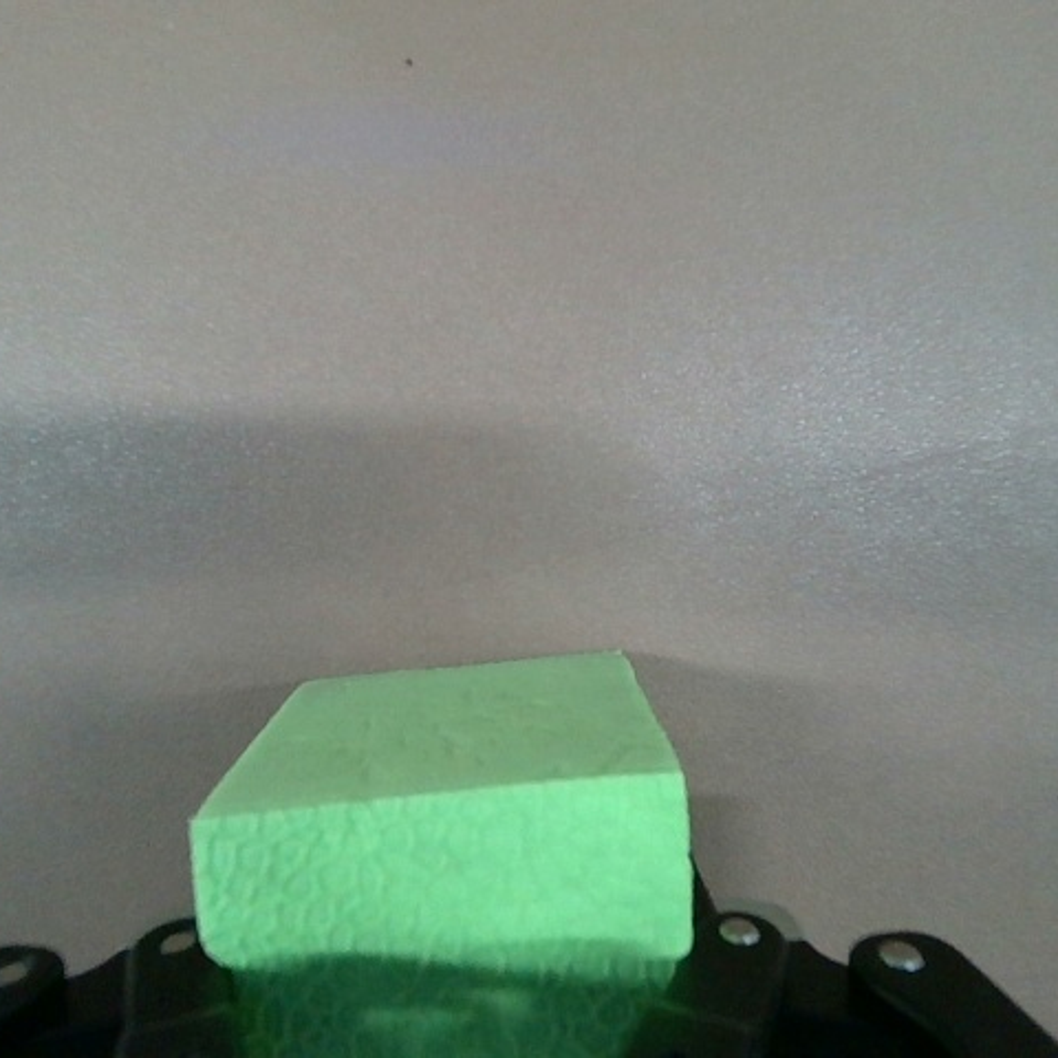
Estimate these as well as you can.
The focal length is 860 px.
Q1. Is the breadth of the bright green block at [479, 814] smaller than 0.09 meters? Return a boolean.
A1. True

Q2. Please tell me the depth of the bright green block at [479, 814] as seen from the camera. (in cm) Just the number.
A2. 10.5

